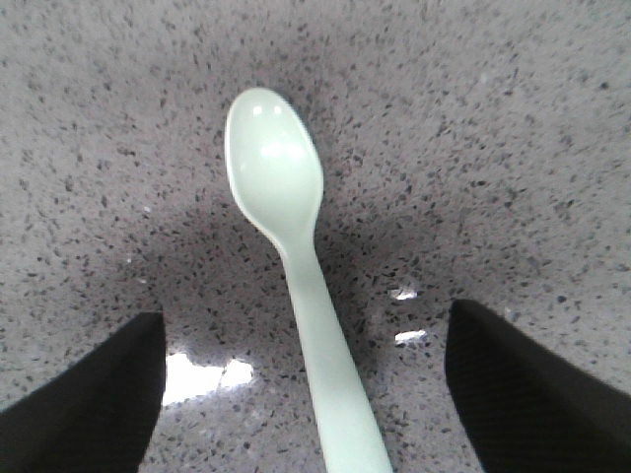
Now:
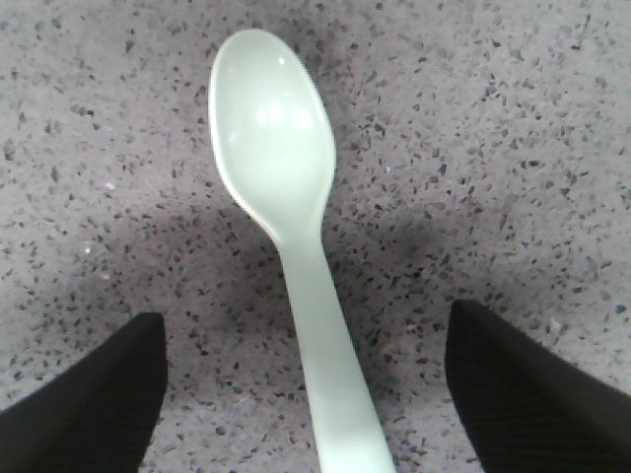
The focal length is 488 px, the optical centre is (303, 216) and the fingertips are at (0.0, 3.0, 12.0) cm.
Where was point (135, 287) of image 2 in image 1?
[166, 289]
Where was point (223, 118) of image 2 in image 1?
[235, 155]
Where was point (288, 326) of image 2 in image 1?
[290, 319]
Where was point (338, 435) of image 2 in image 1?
[335, 416]
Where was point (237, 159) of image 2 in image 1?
[246, 185]
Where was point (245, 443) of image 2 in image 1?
[257, 419]
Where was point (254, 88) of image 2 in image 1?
[259, 131]
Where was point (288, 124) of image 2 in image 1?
[285, 157]
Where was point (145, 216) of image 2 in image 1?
[174, 232]
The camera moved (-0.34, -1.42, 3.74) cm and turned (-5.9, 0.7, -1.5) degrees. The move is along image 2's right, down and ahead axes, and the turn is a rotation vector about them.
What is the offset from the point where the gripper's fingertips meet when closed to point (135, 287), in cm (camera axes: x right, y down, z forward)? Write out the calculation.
Same point in image 1: (166, 289)
Lens distortion: small
Without the rotation = (166, 289) rotated by (5.9, -0.7, 1.5) degrees = (160, 235)
Shift in y = 235 - 287 = -52 px
Pixels from centre = 235 - 216 = 19 px
Depth = (focal length · move down - pixels from centre · move ahead) / shift = (488 · (-1.42) - 19 · 3.74) / (-52) = (-692.96 - 71.06) / (-52) = -764.02 / (-52) = 14.7 cm
Right of the camera = (x - centre x) · depth / focal length = (135 - 303) · 14.7 / 488 = -5.1 cm
Down from the camera = (y - centre y) · depth / focal length = (287 - 216) · 14.7 / 488 = 2.1 cm
Offset = (right, down, depth) - fingertips = (-5.1, 2.1, 14.7) - (0.0, 3.0, 12.0) = (-5.1, -0.9, 2.7) cm
Is that point where the fingertips would close? no
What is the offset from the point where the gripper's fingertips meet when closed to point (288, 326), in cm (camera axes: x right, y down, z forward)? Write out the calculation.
Same point in image 1: (290, 319)
Lens distortion: small
Without the rotation = (290, 319) rotated by (5.9, -0.7, 1.5) degrees = (282, 267)
Shift in y = 267 - 326 = -59 px
Pixels from centre = 267 - 216 = 51 px
Depth = (focal length · move down - pixels from centre · move ahead) / shift = (488 · (-1.42) - 51 · 3.74) / (-59) = (-692.96 - 190.74) / (-59) = -883.7 / (-59) = 15.0 cm
Right of the camera = (x - centre x) · depth / focal length = (288 - 303) · 15.0 / 488 = -0.5 cm
Down from the camera = (y - centre y) · depth / focal length = (326 - 216) · 15.0 / 488 = 3.4 cm
Offset = (right, down, depth) - fingertips = (-0.5, 3.4, 15.0) - (0.0, 3.0, 12.0) = (-0.5, 0.4, 3.0) cm
Is that point where the fingertips would close? no
